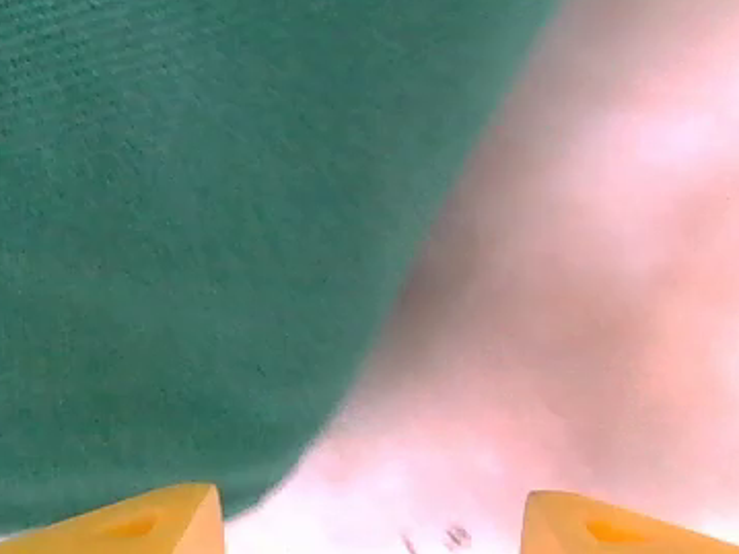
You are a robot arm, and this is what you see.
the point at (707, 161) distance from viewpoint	104 mm
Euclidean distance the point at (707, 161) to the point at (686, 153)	3 mm
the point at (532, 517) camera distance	90 mm
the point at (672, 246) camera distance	109 mm
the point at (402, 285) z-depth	131 mm
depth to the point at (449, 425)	135 mm
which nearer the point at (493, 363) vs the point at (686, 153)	the point at (686, 153)
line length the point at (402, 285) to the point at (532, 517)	50 mm
